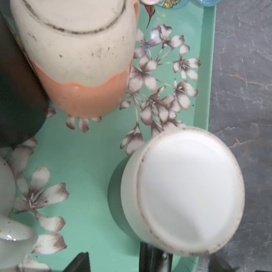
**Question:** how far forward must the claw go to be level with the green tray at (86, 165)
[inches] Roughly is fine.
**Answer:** 4 in from the fingertips.

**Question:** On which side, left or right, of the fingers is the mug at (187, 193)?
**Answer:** Right, no doubt.

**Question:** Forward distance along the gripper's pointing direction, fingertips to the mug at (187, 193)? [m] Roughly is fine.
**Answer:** 0.02 m more.

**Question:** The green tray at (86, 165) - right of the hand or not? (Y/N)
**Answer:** N

